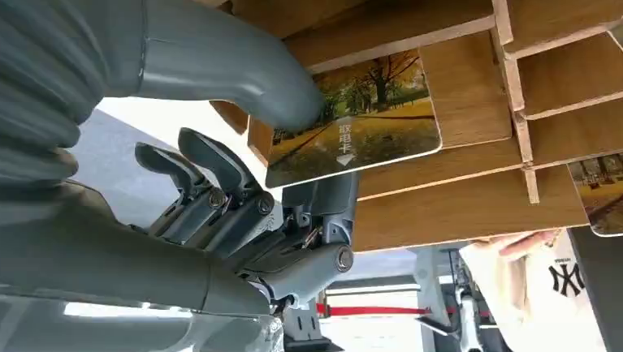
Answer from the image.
depth check: the point at (558, 314) vs the point at (466, 84), which is farther
[A] the point at (466, 84) [B] the point at (558, 314)
[B] the point at (558, 314)

Who's closer to the camera, the point at (591, 172) or the point at (404, 211)?
[A] the point at (591, 172) [B] the point at (404, 211)
[A] the point at (591, 172)

Let me know the depth of the point at (529, 336).
[A] 70.1 cm [B] 39.4 cm [C] 124.9 cm
[A] 70.1 cm

